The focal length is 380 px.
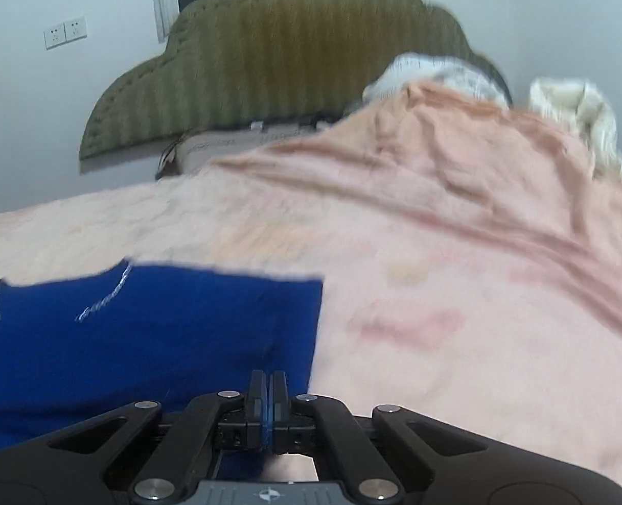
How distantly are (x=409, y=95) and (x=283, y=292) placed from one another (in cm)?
54.7

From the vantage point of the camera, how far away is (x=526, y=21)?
159.4 centimetres

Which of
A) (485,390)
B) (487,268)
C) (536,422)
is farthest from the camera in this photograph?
(487,268)

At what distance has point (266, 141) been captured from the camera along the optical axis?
1103mm

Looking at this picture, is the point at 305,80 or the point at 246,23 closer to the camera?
the point at 246,23

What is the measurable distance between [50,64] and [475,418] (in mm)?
1608

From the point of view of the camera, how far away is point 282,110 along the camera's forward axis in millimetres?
1441

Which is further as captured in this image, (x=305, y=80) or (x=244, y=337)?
(x=305, y=80)

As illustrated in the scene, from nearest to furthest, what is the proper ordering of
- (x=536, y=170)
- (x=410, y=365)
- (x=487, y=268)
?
(x=410, y=365), (x=487, y=268), (x=536, y=170)

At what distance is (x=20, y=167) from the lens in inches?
45.70

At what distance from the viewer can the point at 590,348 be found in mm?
208

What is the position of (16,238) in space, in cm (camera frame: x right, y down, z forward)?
(-46.1, -3.5, 47.1)

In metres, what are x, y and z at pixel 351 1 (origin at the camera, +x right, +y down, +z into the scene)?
(0.195, -1.046, 1.332)

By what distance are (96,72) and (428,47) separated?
1.416 metres

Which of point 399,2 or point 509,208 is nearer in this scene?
point 509,208

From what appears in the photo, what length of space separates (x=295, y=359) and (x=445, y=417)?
9.4 cm

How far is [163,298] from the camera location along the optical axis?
0.947 ft

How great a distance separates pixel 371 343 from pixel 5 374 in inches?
10.26

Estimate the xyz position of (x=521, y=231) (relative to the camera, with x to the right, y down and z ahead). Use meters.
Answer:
(0.208, -0.025, 0.335)

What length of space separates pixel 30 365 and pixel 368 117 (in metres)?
0.678

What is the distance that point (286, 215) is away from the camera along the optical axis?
436 millimetres

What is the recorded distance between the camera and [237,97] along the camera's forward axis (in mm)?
1355

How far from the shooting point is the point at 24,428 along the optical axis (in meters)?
0.160
